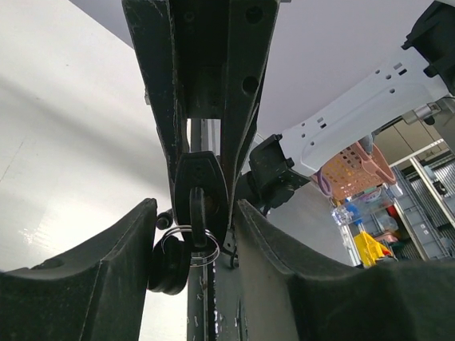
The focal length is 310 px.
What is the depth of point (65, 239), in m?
0.311
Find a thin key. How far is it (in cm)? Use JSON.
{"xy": [197, 212], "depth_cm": 12.4}
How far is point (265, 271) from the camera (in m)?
0.080
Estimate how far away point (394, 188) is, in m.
0.953
